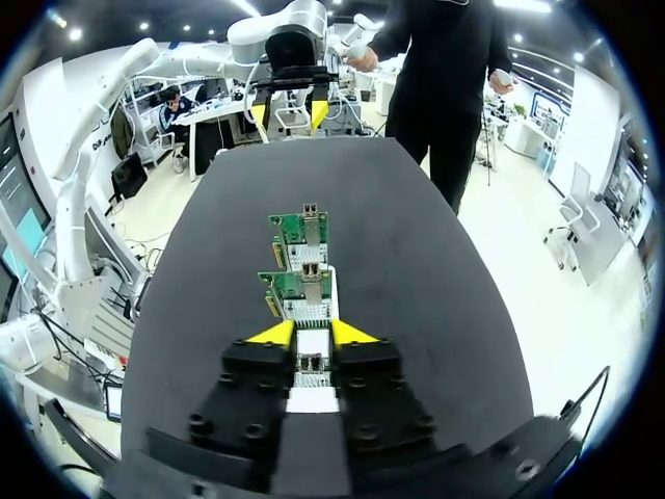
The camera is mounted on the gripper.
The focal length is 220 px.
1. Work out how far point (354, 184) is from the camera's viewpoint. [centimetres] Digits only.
52.2
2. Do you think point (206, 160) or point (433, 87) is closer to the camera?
point (433, 87)
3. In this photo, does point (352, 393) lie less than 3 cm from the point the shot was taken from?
No
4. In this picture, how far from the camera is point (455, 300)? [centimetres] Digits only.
29.7
